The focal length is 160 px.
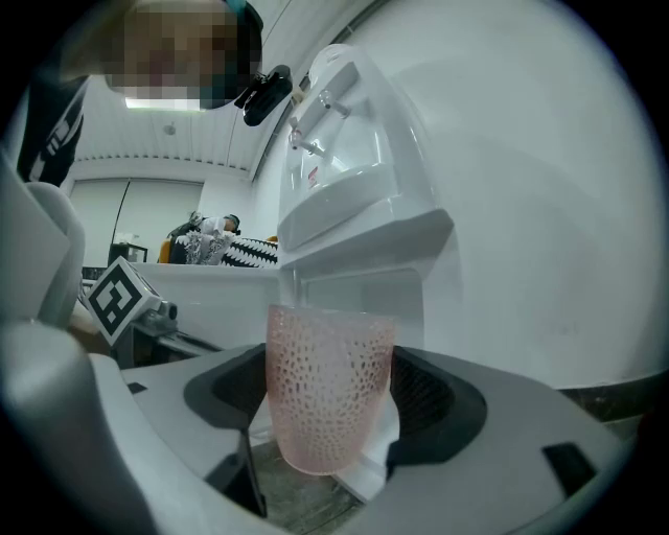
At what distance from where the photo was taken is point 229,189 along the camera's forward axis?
100.58 inches

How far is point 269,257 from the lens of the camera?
542 mm

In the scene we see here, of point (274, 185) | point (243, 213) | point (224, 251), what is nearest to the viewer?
point (224, 251)

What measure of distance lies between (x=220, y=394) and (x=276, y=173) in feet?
6.424

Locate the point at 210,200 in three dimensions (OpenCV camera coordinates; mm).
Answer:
(-2302, -1246, 2365)

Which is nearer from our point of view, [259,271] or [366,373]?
[366,373]

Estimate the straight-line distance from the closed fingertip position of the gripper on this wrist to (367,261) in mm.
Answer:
108

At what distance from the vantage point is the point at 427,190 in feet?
0.333

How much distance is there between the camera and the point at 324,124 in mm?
281

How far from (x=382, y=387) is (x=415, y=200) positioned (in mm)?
125

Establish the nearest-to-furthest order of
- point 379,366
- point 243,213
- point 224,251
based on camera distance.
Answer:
1. point 379,366
2. point 224,251
3. point 243,213

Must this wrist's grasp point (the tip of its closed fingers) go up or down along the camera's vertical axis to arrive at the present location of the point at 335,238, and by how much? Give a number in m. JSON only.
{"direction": "up", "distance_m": 0.082}

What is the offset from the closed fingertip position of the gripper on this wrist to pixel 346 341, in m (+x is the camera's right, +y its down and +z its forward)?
(0.013, -0.019, -0.038)

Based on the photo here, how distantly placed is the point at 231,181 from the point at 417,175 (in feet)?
11.943

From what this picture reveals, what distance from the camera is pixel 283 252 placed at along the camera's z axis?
25.8 cm

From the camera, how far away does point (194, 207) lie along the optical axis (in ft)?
7.668

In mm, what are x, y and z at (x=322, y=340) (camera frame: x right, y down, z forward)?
(-5, 33, 68)

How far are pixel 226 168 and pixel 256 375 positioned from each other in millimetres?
3569

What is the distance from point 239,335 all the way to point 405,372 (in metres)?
0.299

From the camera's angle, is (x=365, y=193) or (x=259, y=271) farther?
(x=259, y=271)

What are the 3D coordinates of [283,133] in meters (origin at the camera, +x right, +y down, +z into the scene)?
(-0.659, -1.742, 1.638)

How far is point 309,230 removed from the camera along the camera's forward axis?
0.606ft

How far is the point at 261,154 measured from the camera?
209.5 centimetres

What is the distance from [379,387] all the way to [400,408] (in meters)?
0.016

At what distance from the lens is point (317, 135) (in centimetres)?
29.8

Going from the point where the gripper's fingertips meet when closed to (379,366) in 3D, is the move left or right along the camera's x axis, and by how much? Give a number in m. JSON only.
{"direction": "right", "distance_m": 0.030}
